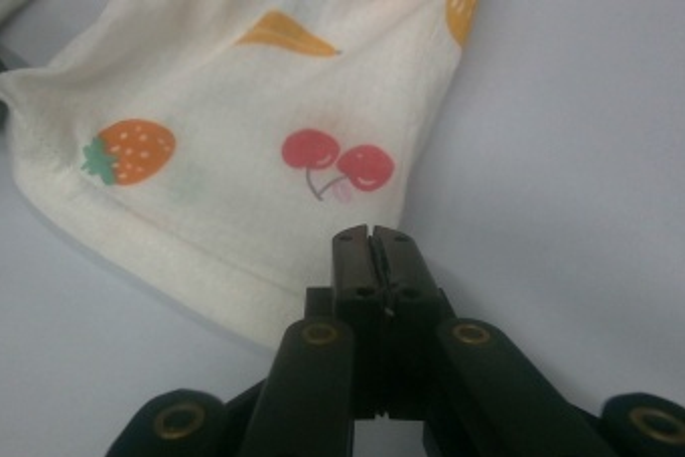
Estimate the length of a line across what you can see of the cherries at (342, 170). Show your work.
Real span ≈ 2.8 cm
Endpoints: (282, 154), (383, 182)
Span in pixels = sqrt((383 - 282)^2 + (182 - 154)^2) = 105 px
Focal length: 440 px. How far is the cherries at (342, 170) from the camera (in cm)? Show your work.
Distance = focal length * real span / span in pixels = 440 * 2.8 / 105 = 11.7 cm
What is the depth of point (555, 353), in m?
0.11
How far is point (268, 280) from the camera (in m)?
0.10
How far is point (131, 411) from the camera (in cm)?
11.0
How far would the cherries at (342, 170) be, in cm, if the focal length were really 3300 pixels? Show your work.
Distance = focal length * real span / span in pixels = 3300 * 2.8 / 105 = 88.0 cm
